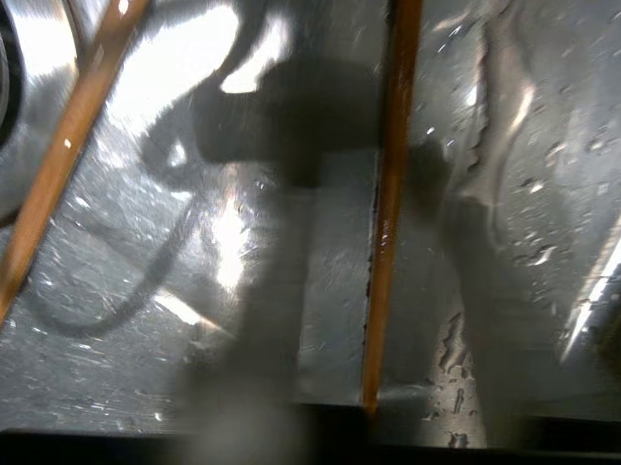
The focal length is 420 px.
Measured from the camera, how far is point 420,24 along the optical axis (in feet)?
0.360

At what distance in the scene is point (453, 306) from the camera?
0.157m

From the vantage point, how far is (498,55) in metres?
0.114

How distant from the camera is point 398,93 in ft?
0.388

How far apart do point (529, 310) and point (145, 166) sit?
0.483 feet

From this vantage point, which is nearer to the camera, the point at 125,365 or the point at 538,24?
the point at 538,24

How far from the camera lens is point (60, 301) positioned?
14.8 cm

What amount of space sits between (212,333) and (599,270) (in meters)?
0.147

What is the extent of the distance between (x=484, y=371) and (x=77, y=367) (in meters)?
0.163

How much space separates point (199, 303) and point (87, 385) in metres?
0.060

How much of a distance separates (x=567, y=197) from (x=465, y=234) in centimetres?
3.6

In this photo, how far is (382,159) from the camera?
128mm

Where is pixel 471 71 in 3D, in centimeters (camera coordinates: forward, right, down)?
(11.6, 4.6, -4.6)

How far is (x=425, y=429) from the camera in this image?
0.192 meters

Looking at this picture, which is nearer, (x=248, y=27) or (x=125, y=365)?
(x=248, y=27)

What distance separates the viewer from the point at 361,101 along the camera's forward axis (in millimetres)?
119

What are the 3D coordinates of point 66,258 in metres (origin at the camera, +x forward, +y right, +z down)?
(0.140, -0.078, 0.008)

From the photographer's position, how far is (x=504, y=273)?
150mm

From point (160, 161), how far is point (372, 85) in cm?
6.5

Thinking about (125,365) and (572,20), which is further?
(125,365)

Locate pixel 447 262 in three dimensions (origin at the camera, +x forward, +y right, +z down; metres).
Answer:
(0.147, 0.050, 0.011)
